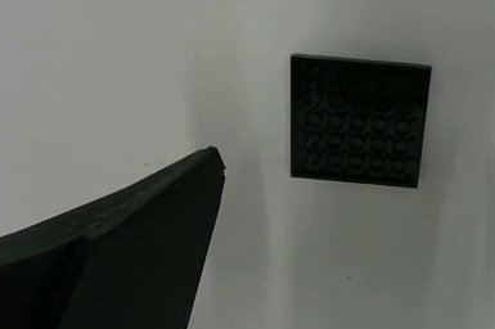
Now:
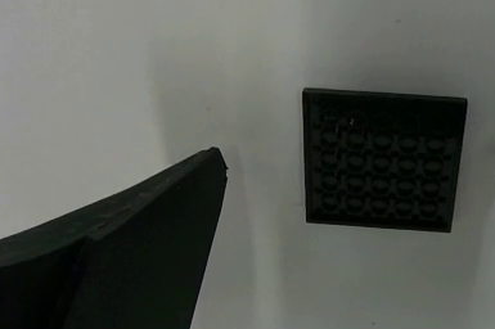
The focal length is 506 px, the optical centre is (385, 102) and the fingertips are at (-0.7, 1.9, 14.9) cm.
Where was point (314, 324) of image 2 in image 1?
[296, 278]
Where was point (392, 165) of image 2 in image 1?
[367, 125]
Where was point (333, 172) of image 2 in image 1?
[316, 131]
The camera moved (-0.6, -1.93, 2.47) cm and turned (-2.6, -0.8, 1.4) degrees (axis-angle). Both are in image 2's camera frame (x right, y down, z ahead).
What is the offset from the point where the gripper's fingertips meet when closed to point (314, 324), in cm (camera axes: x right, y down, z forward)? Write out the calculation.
Same point in image 1: (296, 278)
Lens distortion: small
Corrected for the turn = (296, 278) rotated by (2.6, 0.8, -1.4) degrees = (308, 254)
Parallax in y = 254 - 324 = -70 px
Pixels from centre = 254 - 102 = 152 px
Depth = (focal length * move down - pixels from centre * move ahead) / parallax = (506 * (-1.93) - 152 * 2.47) / (-70) = (-976.58 - 375.44) / (-70) = -1352.02 / (-70) = 19.3 cm
Right of the camera = (x - centre x) * depth / focal length = (314 - 385) * 19.3 / 506 = -2.7 cm
Down from the camera = (y - centre y) * depth / focal length = (324 - 102) * 19.3 / 506 = 8.5 cm
Offset = (right, down, depth) - fingertips = (-2.7, 8.5, 19.3) - (-0.7, 1.9, 14.9) = (-2.0, 6.6, 4.4) cm
Would the fingertips close on that exact spot? no
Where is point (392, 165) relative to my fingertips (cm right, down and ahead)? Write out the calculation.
Same point in image 1: (367, 125)
Lens distortion: small
Corrected for the turn = (367, 125) rotated by (2.6, 0.8, -1.4) degrees = (374, 102)
Parallax in y = 102 - 165 = -63 px
Pixels from centre = 102 - 102 = 0 px
Depth = (focal length * move down - pixels from centre * move ahead) / parallax = (506 * (-1.93) - 0 * 2.47) / (-63) = (-976.58 - 0) / (-63) = -976.58 / (-63) = 15.5 cm
Right of the camera = (x - centre x) * depth / focal length = (392 - 385) * 15.5 / 506 = 0.2 cm
Down from the camera = (y - centre y) * depth / focal length = (165 - 102) * 15.5 / 506 = 1.9 cm
Offset = (right, down, depth) - fingertips = (0.2, 1.9, 15.5) - (-0.7, 1.9, 14.9) = (0.9, 0.0, 0.6) cm
Would the fingertips close on that exact spot? yes
